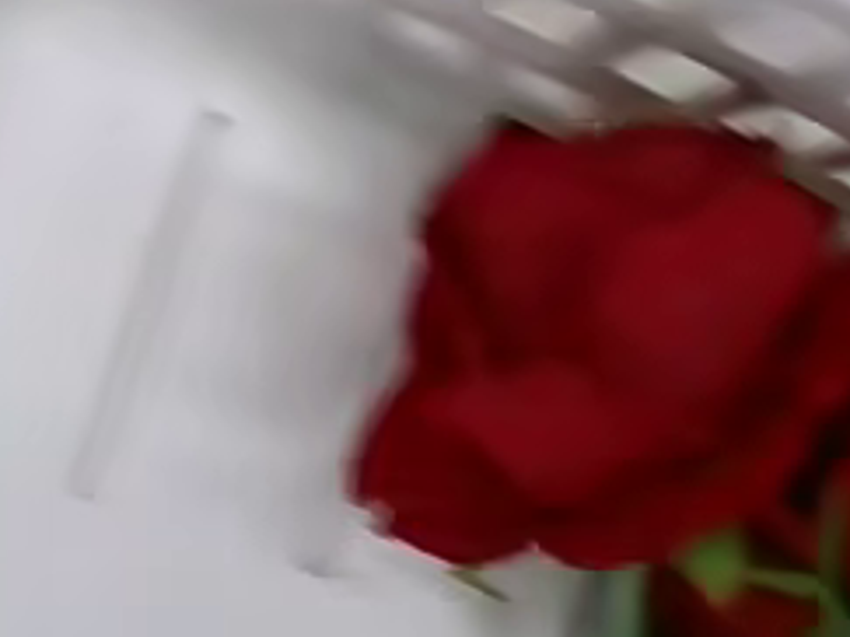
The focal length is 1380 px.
The real width of the red rose at 648,337 is roughly 2.8 in.
